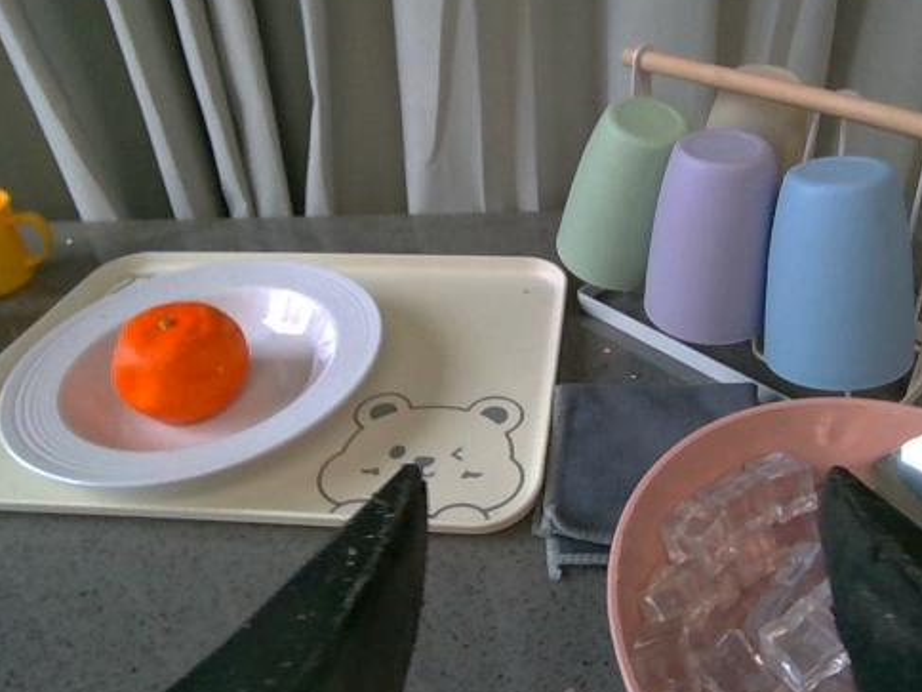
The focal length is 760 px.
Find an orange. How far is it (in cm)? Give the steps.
Position in the image: (183, 351)
Edge pixels: (180, 302), (180, 424)
Size in the image = 424 - 302 = 122 px
Real size ≈ 7.3 cm
Depth = focal length · real size / size in the image = 760 · 7.3 / 122 = 45.5 cm
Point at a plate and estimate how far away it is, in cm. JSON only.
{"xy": [309, 323], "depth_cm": 52.4}
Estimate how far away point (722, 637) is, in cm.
28.1
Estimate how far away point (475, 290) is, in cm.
58.2
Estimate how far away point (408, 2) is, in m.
0.58
